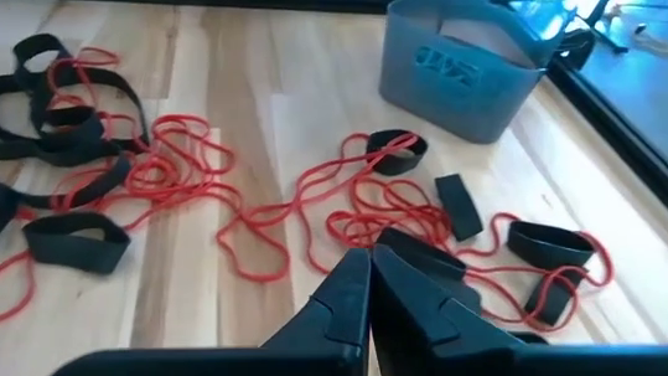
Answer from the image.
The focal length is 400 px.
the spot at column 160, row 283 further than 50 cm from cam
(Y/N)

N

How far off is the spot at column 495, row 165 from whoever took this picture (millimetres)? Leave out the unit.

343

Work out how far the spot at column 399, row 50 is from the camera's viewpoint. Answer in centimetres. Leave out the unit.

34.5

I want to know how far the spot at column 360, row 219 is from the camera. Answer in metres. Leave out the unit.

0.277

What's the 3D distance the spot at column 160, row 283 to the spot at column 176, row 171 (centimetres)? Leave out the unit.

8.9

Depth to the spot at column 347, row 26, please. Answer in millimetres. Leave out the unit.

481

